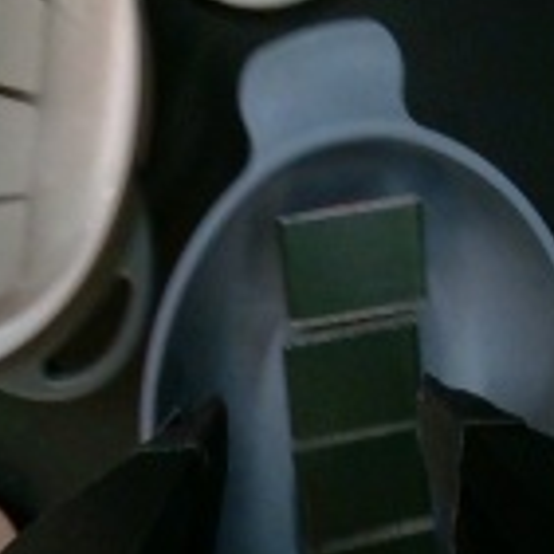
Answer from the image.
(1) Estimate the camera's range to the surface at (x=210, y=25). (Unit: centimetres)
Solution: About 20.3 centimeters.
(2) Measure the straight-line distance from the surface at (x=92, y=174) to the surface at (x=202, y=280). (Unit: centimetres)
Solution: About 5.0 centimeters.
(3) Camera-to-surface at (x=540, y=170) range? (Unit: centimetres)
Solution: About 20.8 centimeters.
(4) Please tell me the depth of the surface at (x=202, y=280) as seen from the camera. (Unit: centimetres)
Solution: About 16.6 centimeters.
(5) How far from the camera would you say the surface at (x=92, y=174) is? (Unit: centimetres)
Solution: About 19.1 centimeters.
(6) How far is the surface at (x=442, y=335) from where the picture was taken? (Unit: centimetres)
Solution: About 19.9 centimeters.
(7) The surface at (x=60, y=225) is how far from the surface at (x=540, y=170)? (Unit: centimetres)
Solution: About 15.6 centimeters.
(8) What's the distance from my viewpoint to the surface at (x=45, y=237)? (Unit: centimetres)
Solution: About 19.0 centimeters.
